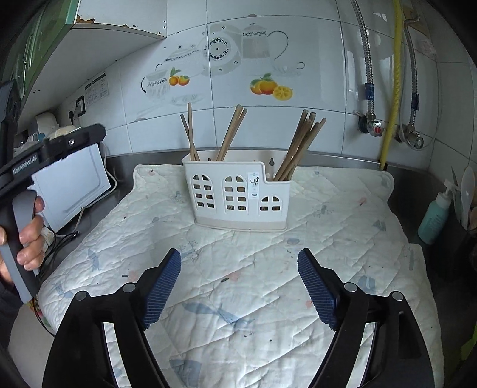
Input: Checking: how far is the basket at pixel (231, 193) from the white quilted cloth at pixel (239, 321)?
Output: 0.208 m
Input: What's farther from the viewpoint: the basket at pixel (231, 193) or the white quilted cloth at pixel (239, 321)?
Output: the basket
Input: How wide does the basket at pixel (231, 193) measure?
Output: 0.185 m
